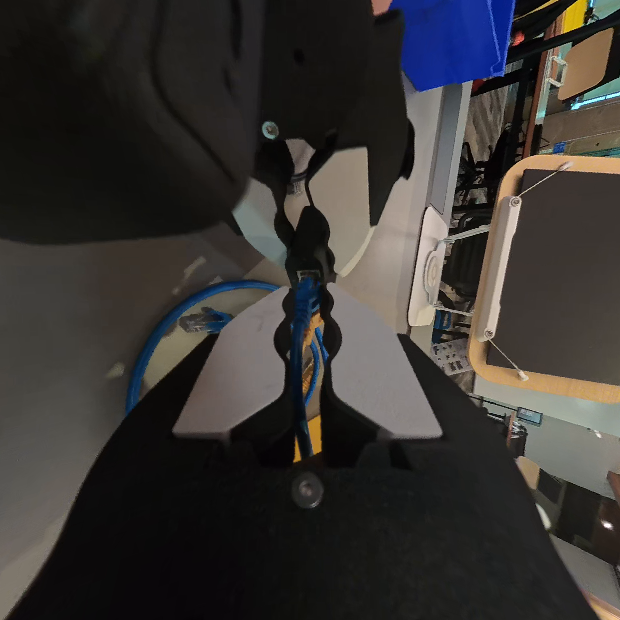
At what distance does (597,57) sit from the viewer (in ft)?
5.688

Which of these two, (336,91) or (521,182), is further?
(521,182)

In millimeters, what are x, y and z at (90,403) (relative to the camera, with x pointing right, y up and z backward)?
(-119, -51, -141)

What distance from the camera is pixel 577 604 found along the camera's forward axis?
0.040 m

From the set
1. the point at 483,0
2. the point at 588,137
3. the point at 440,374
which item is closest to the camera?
the point at 440,374

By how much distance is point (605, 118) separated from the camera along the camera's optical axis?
3.806m

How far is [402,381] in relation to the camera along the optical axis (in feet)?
0.251

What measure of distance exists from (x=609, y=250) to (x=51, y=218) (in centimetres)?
56.4

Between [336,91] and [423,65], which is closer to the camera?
[336,91]

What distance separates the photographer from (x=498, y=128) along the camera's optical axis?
4.289 m

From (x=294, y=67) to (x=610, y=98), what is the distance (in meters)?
6.454

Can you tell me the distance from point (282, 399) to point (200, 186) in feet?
0.181

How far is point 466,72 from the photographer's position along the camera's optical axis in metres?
0.327

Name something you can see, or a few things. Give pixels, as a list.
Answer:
- blue ethernet cord (302, 335)

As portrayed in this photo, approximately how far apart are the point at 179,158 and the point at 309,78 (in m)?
0.075

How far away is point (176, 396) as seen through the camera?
2.80 inches

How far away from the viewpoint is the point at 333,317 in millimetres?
102

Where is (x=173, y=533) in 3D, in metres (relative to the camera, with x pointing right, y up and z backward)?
(-0.023, -0.037, -0.044)
